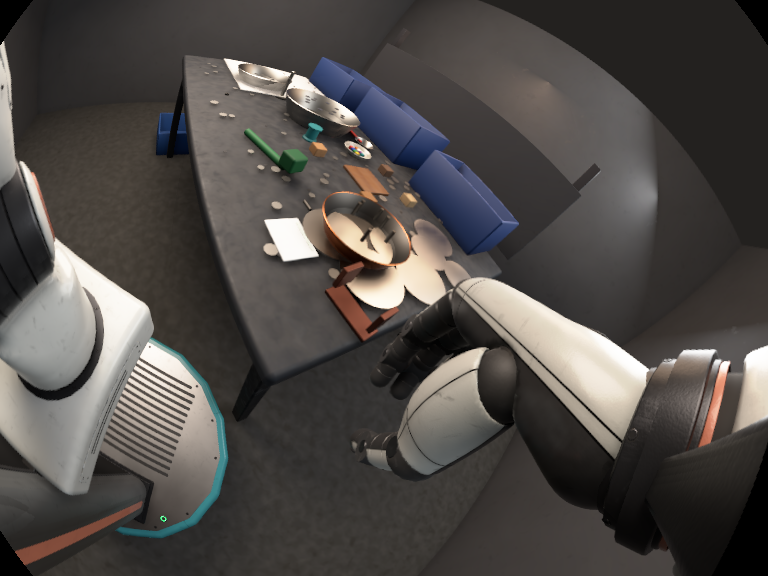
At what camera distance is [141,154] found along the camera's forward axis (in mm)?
1210

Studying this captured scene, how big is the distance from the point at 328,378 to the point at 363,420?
0.26 meters

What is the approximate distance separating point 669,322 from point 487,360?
7.468 ft

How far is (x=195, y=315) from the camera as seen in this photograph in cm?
101.1

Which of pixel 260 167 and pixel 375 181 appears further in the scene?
pixel 375 181

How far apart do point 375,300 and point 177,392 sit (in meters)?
0.66

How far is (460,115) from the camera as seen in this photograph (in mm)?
1375

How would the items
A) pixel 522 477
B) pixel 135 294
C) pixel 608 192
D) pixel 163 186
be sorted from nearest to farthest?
pixel 135 294 < pixel 522 477 < pixel 163 186 < pixel 608 192

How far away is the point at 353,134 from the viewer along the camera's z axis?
46.17 inches

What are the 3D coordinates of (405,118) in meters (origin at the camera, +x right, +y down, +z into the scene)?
(0.104, -0.819, 1.147)

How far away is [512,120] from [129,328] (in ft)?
8.36

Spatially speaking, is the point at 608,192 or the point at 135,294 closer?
the point at 135,294

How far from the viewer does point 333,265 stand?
61.0 cm

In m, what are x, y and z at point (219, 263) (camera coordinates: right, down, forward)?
(-0.309, -0.046, 0.449)

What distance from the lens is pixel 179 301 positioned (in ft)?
3.25

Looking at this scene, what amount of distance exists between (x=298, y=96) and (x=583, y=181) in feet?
4.81

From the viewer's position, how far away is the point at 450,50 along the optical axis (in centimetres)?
192.5

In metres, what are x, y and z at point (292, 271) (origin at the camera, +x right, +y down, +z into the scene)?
(-0.185, -0.033, 0.532)

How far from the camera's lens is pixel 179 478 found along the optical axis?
0.47 m

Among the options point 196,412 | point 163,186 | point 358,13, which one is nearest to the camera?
point 196,412

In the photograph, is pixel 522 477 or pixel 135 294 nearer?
pixel 135 294

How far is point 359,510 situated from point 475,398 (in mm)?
1229

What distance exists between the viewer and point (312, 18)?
1.73m
